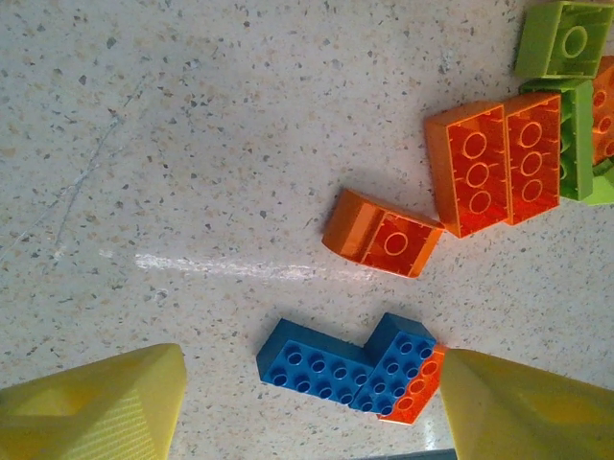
Gust hitting the orange brick located at <465, 136> on its centre-facing side: would it move left or right in the photo? Right
Between the square lime green brick located at <563, 33> and the orange curved lego located at <369, 232>, which would min() with key set to pixel x return, the orange curved lego located at <369, 232> or the square lime green brick located at <563, 33>? The orange curved lego
If the picture were rotated 270 degrees clockwise, would the square lime green brick located at <563, 33> appear below or above the orange curved lego located at <369, 232>? Above
Which piece, right or left, would the orange brick located at <465, 136> land in if the picture were sliced top to bottom at a point between the orange brick located at <465, 136> and the small blue brick located at <301, 359>? Right
